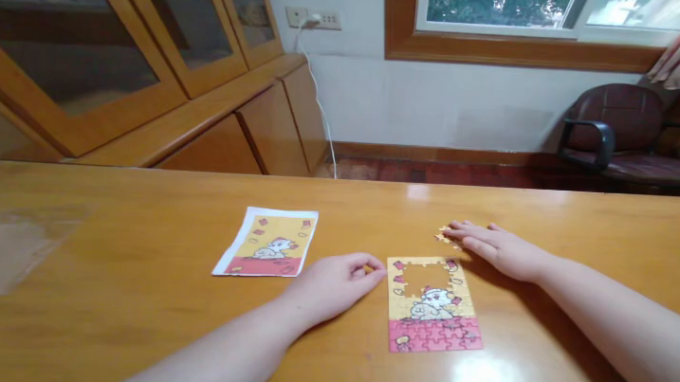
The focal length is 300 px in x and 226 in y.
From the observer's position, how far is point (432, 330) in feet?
0.99

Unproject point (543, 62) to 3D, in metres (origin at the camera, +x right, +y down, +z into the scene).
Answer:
(1.015, -0.865, 1.383)

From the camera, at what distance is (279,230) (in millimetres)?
477

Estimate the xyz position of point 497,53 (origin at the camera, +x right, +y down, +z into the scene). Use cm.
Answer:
(75.1, -88.3, 137.2)

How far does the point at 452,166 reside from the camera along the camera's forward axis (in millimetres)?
1815

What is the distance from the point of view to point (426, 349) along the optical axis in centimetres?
28.7

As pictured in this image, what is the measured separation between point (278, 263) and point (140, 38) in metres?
0.82

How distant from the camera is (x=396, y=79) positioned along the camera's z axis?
158.5cm

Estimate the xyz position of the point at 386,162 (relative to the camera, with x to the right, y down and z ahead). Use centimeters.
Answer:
(31.1, -25.4, 195.8)

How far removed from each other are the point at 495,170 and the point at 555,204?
4.721 feet

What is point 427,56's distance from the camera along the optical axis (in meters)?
1.47

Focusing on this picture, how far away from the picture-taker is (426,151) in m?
1.96

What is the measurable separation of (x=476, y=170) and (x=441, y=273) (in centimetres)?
161.2

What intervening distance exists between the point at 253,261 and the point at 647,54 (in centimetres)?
202.0

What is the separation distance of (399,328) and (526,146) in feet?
6.16

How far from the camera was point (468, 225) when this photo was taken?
42.8 centimetres

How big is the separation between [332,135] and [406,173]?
0.54 metres

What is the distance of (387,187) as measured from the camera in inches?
22.15
